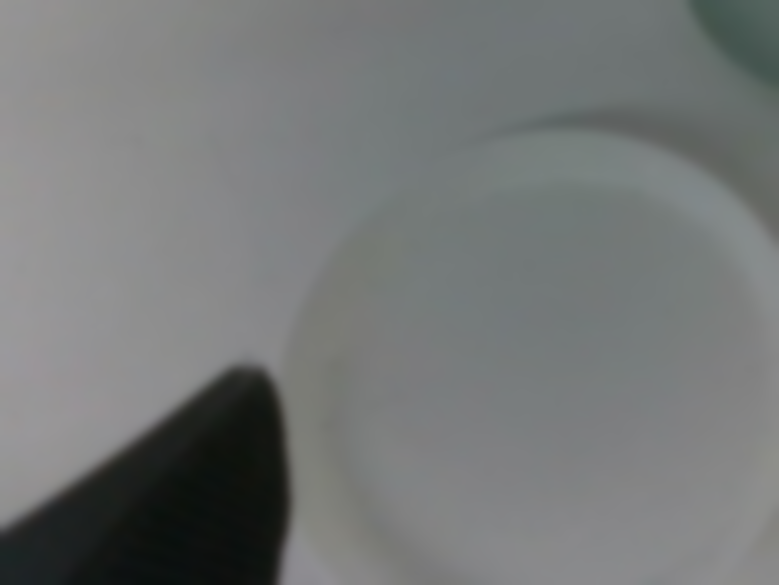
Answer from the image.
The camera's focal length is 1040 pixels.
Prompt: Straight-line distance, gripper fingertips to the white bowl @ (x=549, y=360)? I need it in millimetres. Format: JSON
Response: {"result_mm": 248}

